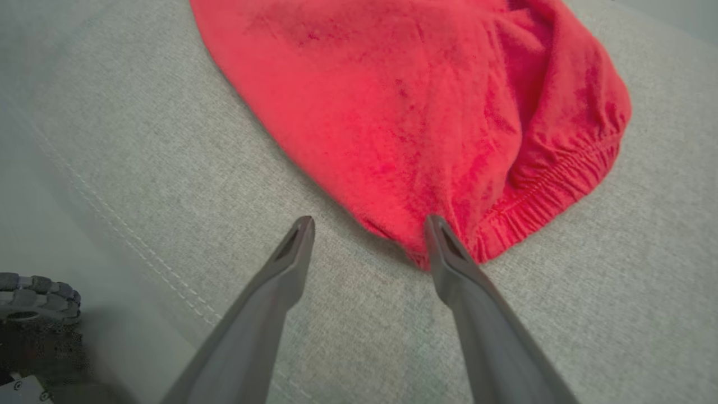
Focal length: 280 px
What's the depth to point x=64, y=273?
~134 millimeters
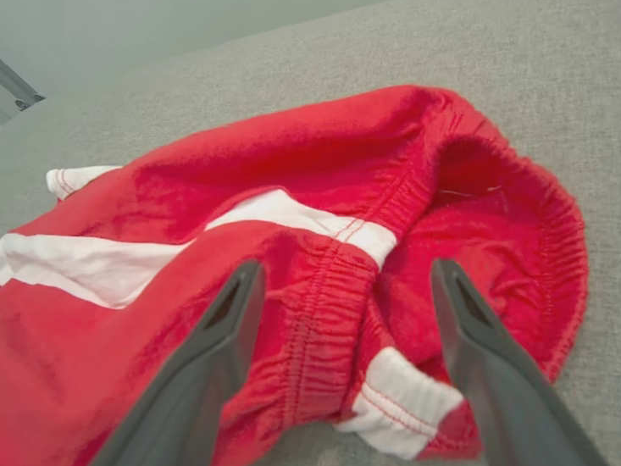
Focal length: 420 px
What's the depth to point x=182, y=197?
~183 millimeters
